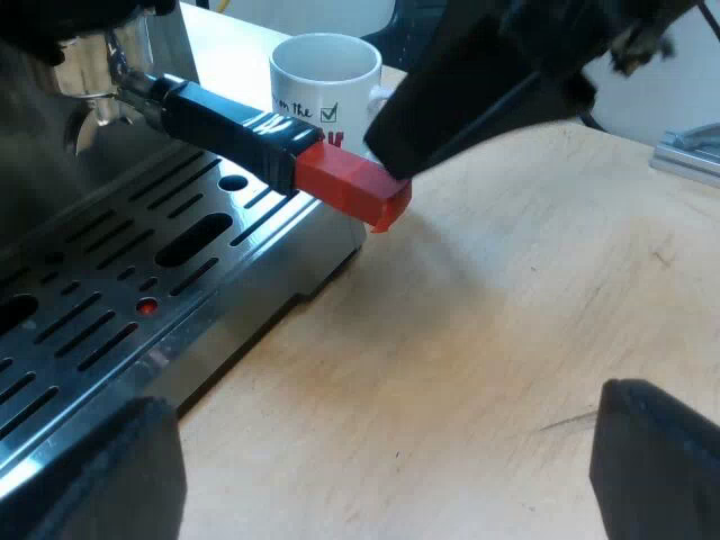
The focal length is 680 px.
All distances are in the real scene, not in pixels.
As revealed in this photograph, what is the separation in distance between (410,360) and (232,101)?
0.187 meters

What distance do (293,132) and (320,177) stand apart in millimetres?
25

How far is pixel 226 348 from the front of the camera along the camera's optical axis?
0.369 metres

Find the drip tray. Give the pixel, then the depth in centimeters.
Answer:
[113, 293], 36.2 centimeters

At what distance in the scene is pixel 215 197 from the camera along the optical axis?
0.426 m

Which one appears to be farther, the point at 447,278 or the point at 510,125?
the point at 447,278

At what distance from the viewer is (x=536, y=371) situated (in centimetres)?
41.0

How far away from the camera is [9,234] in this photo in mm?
379

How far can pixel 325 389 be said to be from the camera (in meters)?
0.393

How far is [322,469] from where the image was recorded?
355mm

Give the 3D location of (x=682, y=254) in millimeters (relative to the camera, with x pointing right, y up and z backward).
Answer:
(225, 23, -495)

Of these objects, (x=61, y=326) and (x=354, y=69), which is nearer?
(x=61, y=326)

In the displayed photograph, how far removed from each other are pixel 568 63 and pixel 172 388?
24.2 cm

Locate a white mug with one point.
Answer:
[326,73]

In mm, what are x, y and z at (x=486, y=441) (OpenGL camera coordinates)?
(64, -84, -371)

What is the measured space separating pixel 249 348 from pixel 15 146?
167 mm

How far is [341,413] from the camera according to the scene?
0.380 m

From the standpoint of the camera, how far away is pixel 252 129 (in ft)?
0.933

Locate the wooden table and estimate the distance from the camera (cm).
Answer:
(484, 338), 42.7 cm

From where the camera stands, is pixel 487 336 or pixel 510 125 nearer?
pixel 510 125
